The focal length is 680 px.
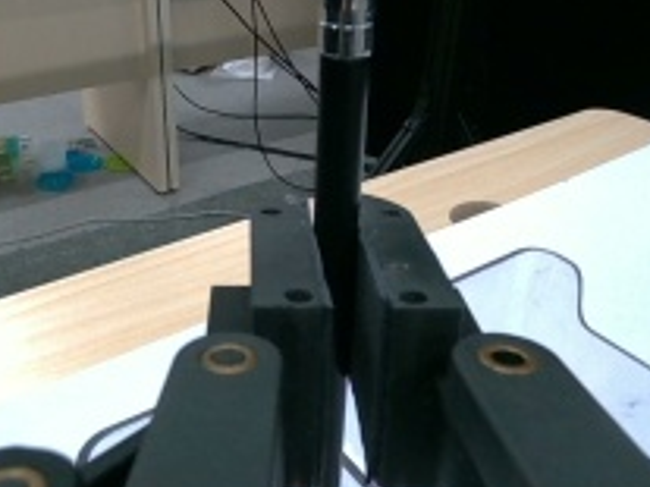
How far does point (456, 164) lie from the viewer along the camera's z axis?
1.648ft

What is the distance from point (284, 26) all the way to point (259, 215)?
1.661 meters

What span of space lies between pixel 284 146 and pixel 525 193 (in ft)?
5.037

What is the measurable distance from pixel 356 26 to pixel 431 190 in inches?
15.20

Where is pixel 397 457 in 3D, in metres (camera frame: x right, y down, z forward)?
(0.008, 0.026, 0.085)

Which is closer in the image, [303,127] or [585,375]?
[585,375]

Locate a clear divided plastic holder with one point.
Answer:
[579, 347]

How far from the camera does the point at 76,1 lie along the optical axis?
1357 mm

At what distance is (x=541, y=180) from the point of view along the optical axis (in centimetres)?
48.8

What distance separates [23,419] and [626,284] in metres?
0.287

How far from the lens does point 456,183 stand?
1.561 ft

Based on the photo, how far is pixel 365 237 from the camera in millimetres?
97

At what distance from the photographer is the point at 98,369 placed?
279 millimetres

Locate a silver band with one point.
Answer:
[346, 10]

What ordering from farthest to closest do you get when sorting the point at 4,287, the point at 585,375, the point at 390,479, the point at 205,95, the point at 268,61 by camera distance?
the point at 205,95 → the point at 268,61 → the point at 4,287 → the point at 585,375 → the point at 390,479

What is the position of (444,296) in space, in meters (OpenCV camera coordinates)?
(0.014, 0.006, 0.081)

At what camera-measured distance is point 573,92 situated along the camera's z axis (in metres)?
1.264

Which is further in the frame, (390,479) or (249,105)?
(249,105)

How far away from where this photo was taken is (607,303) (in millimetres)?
340
